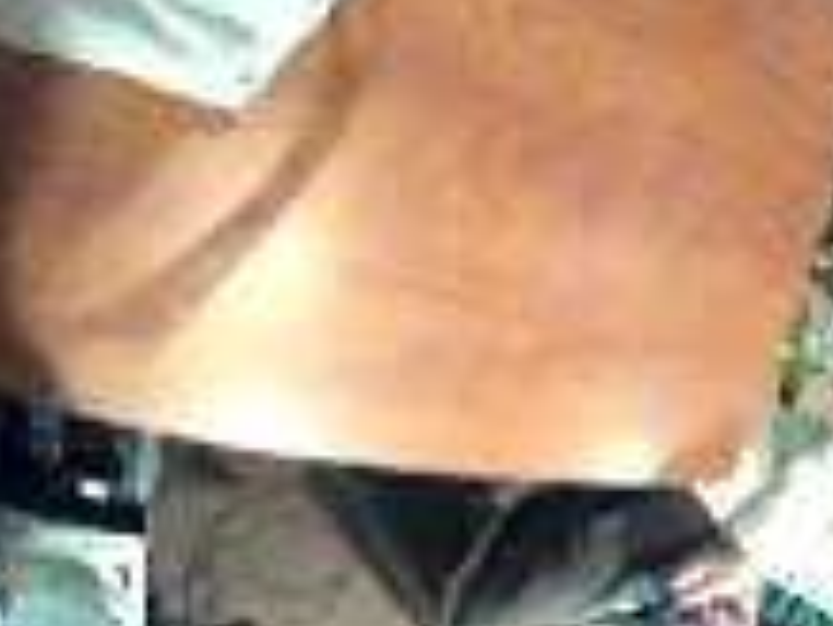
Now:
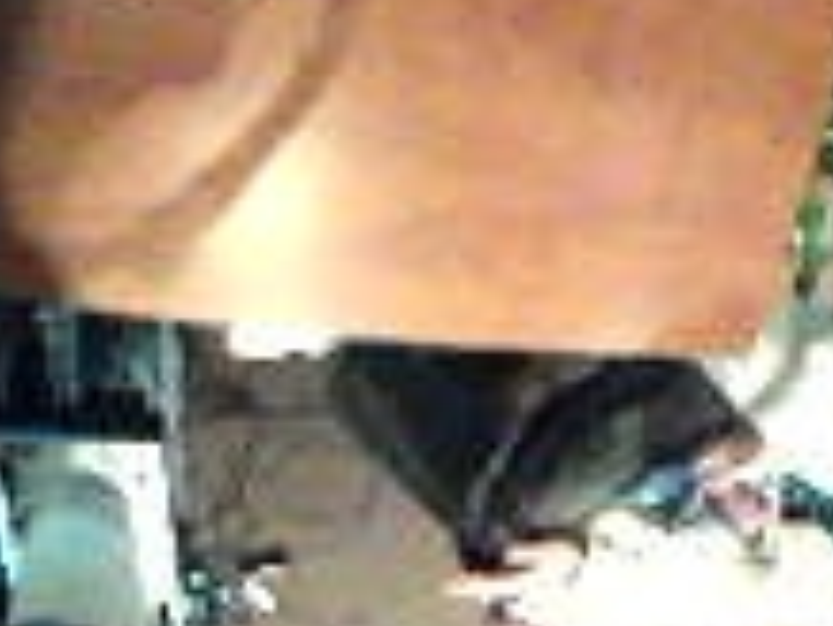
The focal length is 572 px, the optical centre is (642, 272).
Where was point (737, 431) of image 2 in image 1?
[718, 543]
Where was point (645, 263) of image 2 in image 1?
[636, 398]
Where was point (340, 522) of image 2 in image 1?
[309, 599]
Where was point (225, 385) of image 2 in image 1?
[203, 459]
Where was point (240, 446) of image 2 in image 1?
[212, 514]
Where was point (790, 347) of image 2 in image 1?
[774, 459]
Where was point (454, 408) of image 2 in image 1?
[434, 506]
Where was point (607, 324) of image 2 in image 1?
[595, 456]
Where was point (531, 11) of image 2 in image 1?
[532, 151]
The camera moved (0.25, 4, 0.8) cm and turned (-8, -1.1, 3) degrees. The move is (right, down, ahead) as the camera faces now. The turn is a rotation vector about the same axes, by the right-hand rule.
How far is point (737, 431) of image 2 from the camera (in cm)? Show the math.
In image 1: (718, 543)
Lens distortion: too large to triangulate
Estimated depth ≈ 74.6 cm
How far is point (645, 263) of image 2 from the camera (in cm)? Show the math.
In image 1: (636, 398)
Lens distortion: small
Without the rotation = (636, 398) rotated by (8, 1.1, -3) degrees = (651, 316)
Disparity in y = 316 − 263 = 53 px
Pixels from centre = 316 − 272 = 44 px
Depth = (focal length × move down − pixels from centre × move ahead) / disparity = (572 × 4 − 44 × 0.8) / 53 = (2288 − 35.2) / 53 = 2252.8 / 53 = 42.5 cm
